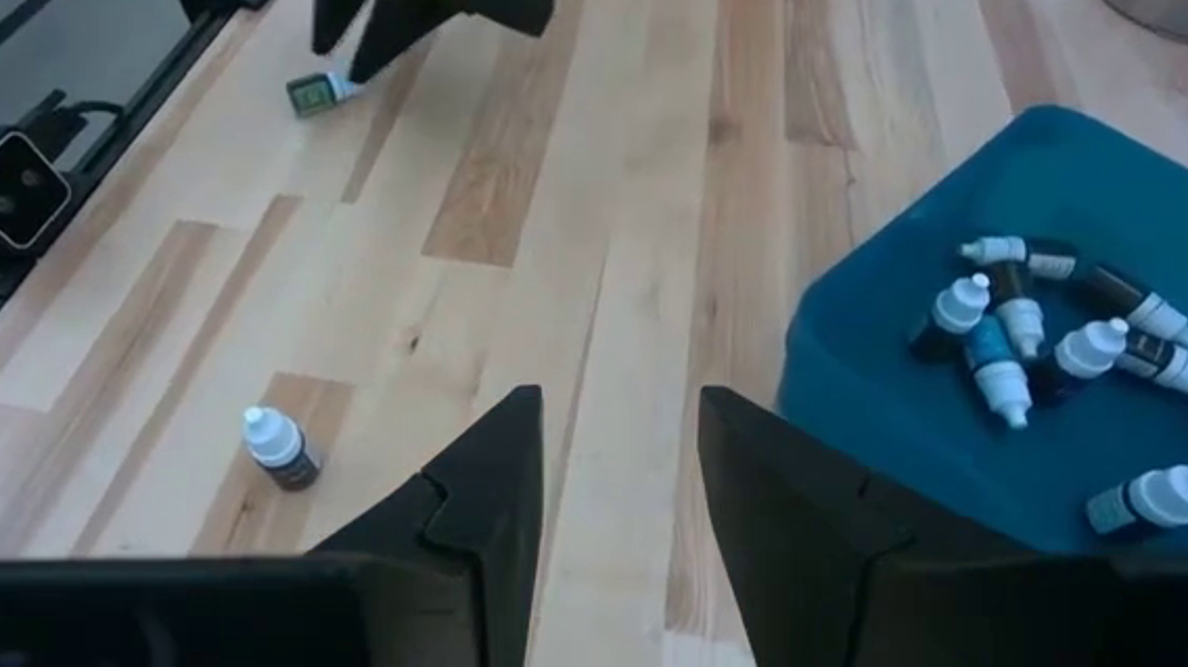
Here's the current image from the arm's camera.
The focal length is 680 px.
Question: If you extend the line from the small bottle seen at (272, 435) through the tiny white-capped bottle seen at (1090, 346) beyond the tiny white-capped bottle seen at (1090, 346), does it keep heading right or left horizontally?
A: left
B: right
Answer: B

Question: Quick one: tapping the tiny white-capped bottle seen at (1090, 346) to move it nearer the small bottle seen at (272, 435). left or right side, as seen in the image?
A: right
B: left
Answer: A

